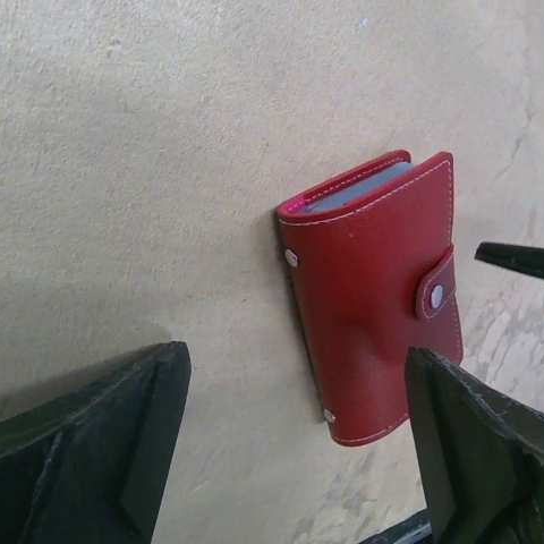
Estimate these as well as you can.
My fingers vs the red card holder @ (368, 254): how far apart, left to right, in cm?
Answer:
Right by 2.4 centimeters
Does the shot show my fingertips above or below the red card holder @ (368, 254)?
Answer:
Below
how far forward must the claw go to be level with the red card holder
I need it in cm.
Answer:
Approx. 3.6 centimeters
